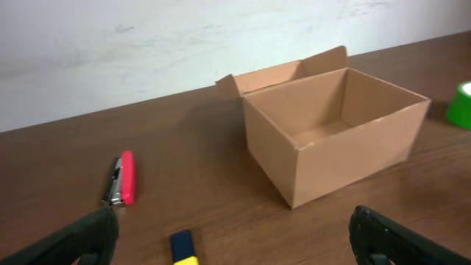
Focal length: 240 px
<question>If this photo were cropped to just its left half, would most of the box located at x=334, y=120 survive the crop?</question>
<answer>no</answer>
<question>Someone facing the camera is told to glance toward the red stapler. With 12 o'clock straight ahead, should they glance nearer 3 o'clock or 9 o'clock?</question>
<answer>3 o'clock</answer>
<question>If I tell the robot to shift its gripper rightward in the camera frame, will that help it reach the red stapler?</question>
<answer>no</answer>
